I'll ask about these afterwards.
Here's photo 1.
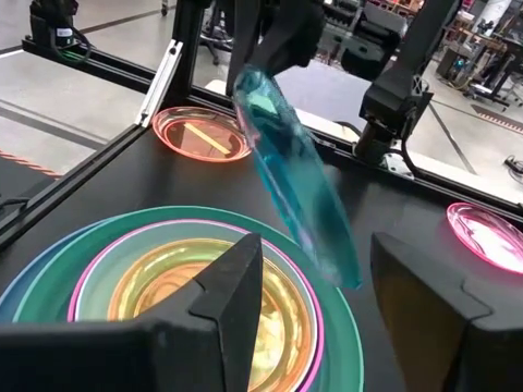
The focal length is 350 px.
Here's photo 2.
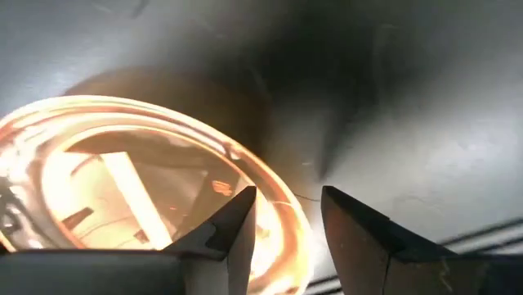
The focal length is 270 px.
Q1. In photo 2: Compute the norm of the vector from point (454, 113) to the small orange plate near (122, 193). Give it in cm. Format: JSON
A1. {"estimate_cm": 14}

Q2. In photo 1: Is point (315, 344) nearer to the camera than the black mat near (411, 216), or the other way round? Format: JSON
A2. {"estimate": "point (315, 344)"}

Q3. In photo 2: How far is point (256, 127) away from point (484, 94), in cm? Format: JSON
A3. {"estimate_cm": 8}

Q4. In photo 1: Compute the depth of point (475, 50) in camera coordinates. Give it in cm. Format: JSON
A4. {"estimate_cm": 481}

